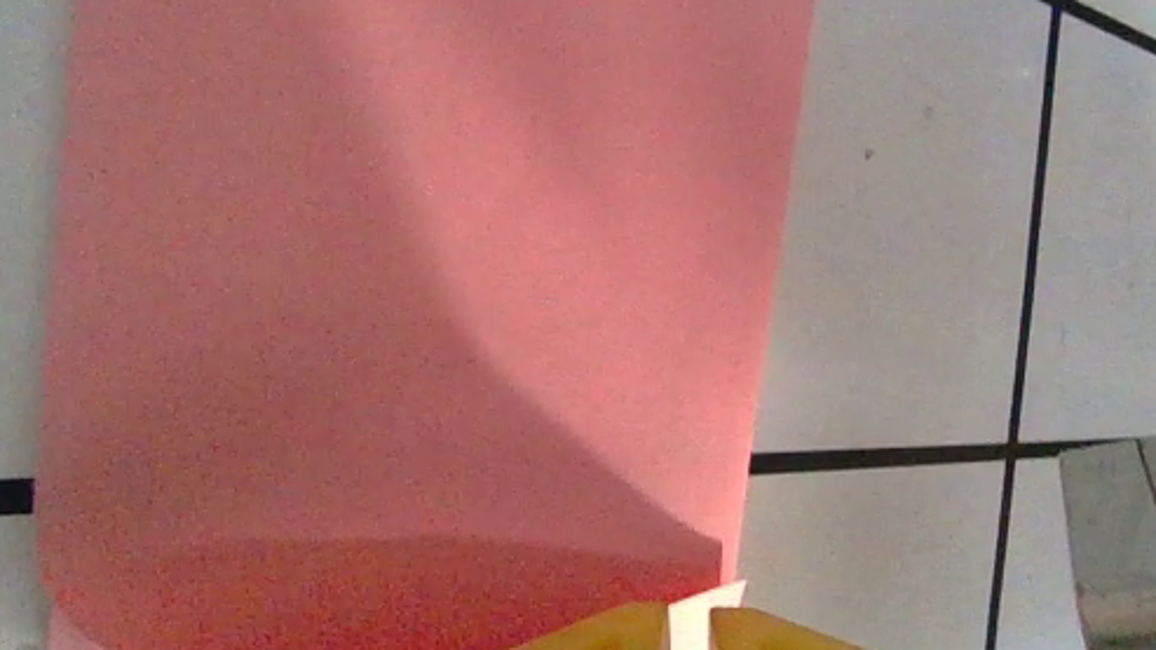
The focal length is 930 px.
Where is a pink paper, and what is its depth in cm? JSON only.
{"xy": [399, 214], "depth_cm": 12.0}
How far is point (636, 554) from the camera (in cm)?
14.7
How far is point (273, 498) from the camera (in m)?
0.114
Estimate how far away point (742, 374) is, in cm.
15.7
